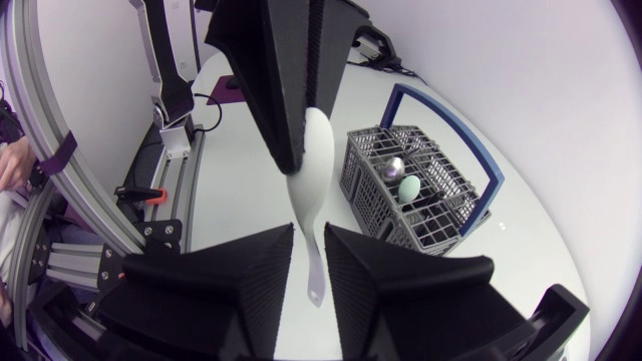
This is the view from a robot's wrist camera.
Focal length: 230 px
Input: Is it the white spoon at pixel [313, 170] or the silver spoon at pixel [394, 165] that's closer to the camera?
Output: the white spoon
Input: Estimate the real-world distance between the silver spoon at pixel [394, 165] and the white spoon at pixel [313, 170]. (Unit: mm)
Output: around 216 millimeters
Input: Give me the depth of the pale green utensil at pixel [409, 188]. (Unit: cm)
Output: around 23.9 centimeters
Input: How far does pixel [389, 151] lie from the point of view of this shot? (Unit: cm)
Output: around 33.1 centimeters
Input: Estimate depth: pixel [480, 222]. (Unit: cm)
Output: around 23.6 centimeters
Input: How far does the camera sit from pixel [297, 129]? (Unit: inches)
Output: around 2.9 inches
